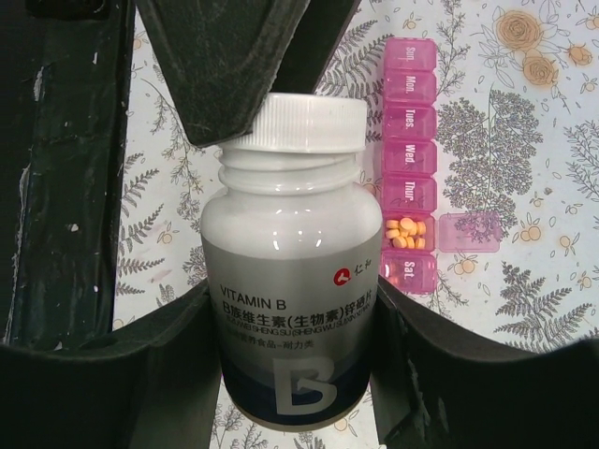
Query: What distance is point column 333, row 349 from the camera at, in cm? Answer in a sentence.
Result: Point column 333, row 349 lies at roughly 9.6 cm from the camera.
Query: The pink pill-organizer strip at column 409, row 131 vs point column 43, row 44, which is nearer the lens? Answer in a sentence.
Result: Depth-wise, of the pink pill-organizer strip at column 409, row 131 and point column 43, row 44, the nearer is the pink pill-organizer strip at column 409, row 131.
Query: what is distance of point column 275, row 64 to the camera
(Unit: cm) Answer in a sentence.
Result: The camera sees point column 275, row 64 at a depth of 6.8 cm.
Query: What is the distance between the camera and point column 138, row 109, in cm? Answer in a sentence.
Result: The camera sees point column 138, row 109 at a depth of 30.3 cm.
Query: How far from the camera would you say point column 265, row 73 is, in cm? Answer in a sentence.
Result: The depth of point column 265, row 73 is 6.8 cm.
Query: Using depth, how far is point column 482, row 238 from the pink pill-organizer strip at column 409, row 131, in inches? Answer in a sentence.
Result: Taking depth into account, point column 482, row 238 and the pink pill-organizer strip at column 409, row 131 are 3.9 in apart.
